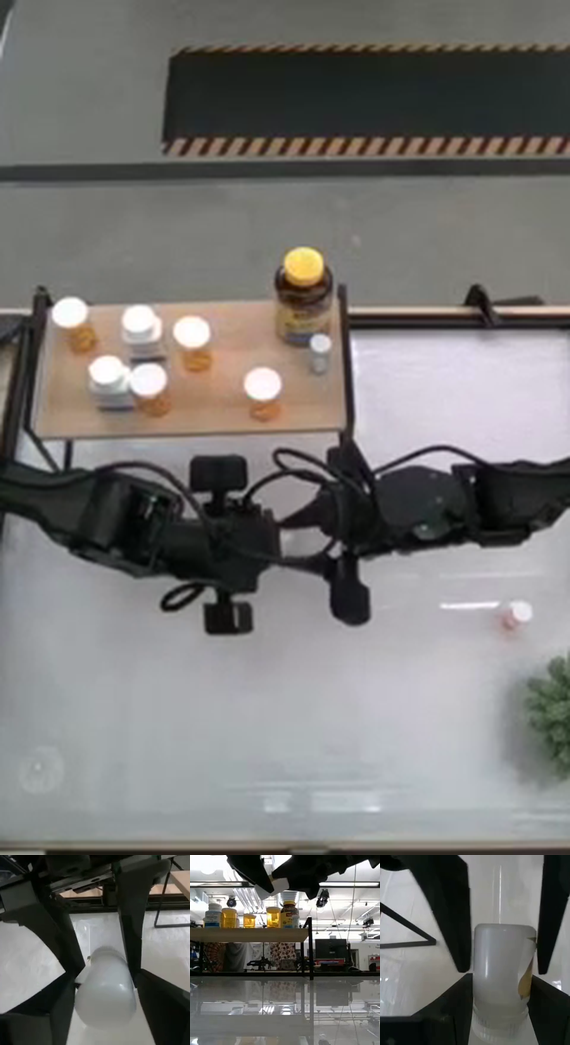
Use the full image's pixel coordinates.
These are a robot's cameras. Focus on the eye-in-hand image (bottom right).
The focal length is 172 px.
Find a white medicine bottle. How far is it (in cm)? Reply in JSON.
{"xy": [504, 969], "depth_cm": 7.8}
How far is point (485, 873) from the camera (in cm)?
36.0
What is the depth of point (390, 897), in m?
0.412
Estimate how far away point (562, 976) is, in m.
0.262
